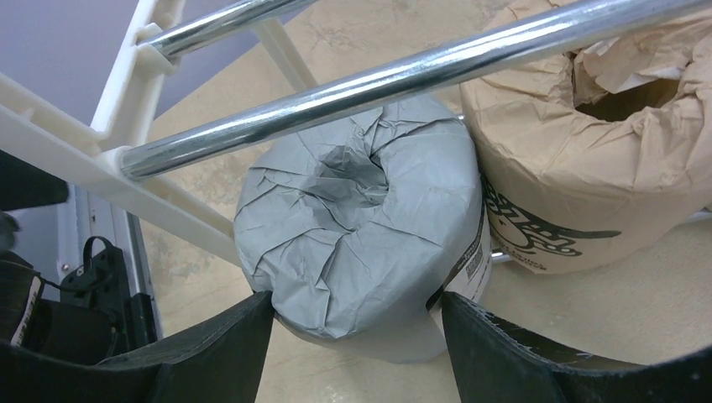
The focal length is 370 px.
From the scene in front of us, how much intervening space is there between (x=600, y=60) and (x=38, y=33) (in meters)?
0.511

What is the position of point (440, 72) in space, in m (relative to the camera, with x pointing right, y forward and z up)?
(0.018, 0.086, 0.032)

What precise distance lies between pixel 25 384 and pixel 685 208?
16.3 centimetres

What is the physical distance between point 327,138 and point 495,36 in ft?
0.261

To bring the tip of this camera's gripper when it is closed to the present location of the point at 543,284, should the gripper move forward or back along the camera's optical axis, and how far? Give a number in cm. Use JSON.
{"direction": "forward", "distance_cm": 8.5}

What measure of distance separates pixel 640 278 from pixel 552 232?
4.62 inches

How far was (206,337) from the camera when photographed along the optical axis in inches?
3.45

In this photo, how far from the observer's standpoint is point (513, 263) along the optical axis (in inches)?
9.60

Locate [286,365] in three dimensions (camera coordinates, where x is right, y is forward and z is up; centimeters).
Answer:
(-5.5, 26.5, -11.6)

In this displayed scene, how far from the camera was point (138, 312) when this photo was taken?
0.319m

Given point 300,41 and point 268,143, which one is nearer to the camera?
point 268,143

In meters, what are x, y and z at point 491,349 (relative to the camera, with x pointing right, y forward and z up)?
(0.034, 0.095, -0.038)

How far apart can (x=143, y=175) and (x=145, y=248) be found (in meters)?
0.305

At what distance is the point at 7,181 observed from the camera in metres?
0.163

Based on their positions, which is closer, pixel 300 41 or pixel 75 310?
pixel 75 310

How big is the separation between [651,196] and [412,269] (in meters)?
0.072

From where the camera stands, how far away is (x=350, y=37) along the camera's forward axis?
1.335 ft

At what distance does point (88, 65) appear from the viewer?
1.367 ft

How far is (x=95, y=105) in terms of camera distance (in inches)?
17.71

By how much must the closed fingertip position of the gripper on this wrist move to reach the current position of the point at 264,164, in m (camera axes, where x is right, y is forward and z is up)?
(-0.038, 0.003, 0.053)

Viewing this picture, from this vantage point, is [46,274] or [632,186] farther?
[46,274]

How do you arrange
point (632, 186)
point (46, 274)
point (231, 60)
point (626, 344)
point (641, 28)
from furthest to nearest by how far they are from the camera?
1. point (231, 60)
2. point (46, 274)
3. point (626, 344)
4. point (632, 186)
5. point (641, 28)

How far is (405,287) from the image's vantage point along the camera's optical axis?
11.5cm

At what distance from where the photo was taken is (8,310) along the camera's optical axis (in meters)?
0.228

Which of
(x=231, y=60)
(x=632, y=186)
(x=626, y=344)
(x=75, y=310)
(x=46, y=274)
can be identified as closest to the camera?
(x=632, y=186)

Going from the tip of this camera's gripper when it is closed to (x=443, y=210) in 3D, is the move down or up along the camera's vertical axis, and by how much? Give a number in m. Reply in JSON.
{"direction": "up", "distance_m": 0.035}

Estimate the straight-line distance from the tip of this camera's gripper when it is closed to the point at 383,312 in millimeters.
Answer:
32
